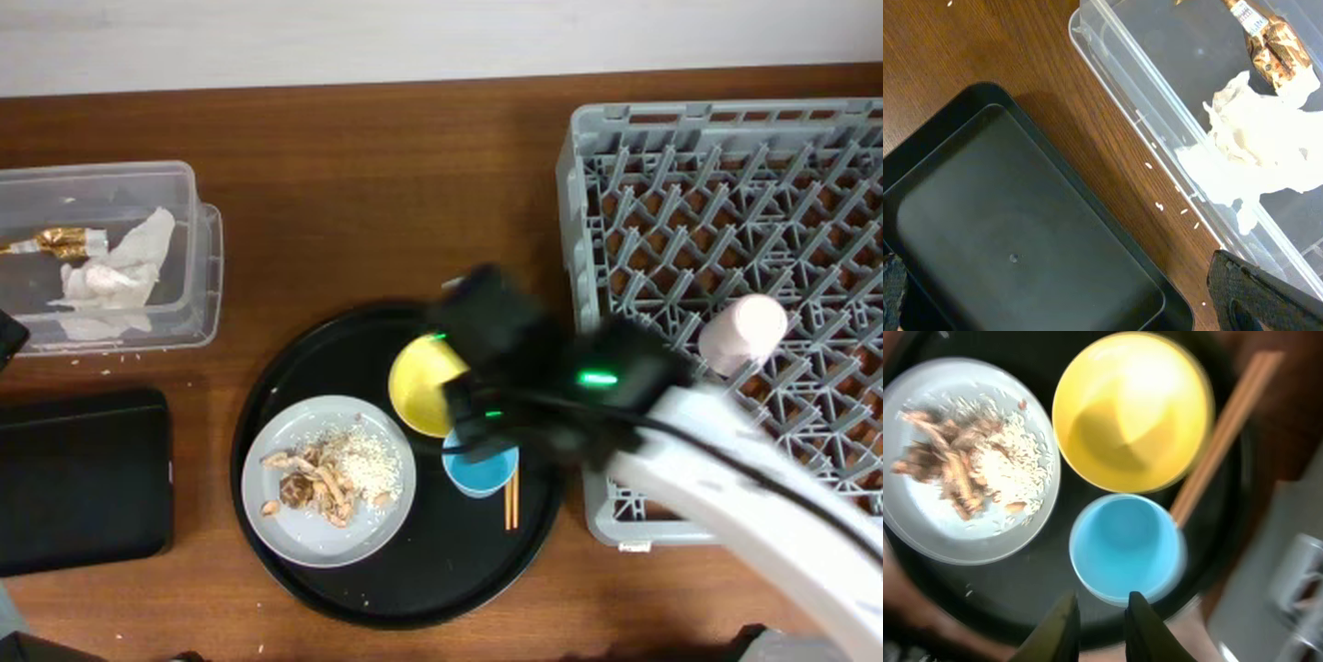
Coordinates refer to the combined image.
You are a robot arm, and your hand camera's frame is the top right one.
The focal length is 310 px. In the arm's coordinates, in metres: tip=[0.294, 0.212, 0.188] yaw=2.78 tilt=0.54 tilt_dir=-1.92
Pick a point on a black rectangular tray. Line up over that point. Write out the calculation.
Black rectangular tray: at (1011, 224)
Going straight down, the gripper lands at: (1060, 212)
Gap right in the image ~ -0.045 m
Gap up in the image ~ -0.013 m
Image right, in the arm's axes = (cos(yaw), sin(yaw)) = (cos(2.78), sin(2.78)) = (-0.935, 0.354)
Image up, in the arm's axes = (-sin(yaw), cos(yaw)) = (-0.354, -0.935)
Move = gap right * image right + gap up * image up = -0.045 * (-0.935, 0.354) + (-0.013) * (-0.354, -0.935) = (0.047, -0.004) m
Target = tip + move = (0.294, 0.212) + (0.047, -0.004) = (0.341, 0.208) m
Distance to move = sqrt(0.047**2 + (-0.004)**2) = 0.047 m
Lined up already (within 0.02 m)? 0.047 >= 0.02, so no
